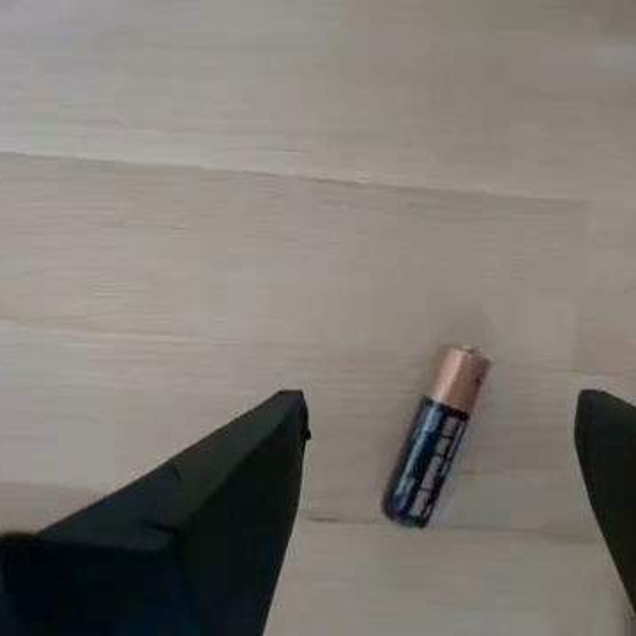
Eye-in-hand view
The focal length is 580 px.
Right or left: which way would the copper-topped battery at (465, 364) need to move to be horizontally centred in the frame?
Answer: left
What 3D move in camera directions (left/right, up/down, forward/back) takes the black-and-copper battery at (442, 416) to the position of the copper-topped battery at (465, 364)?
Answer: right 0.007 m; up 0.013 m; forward 0.004 m
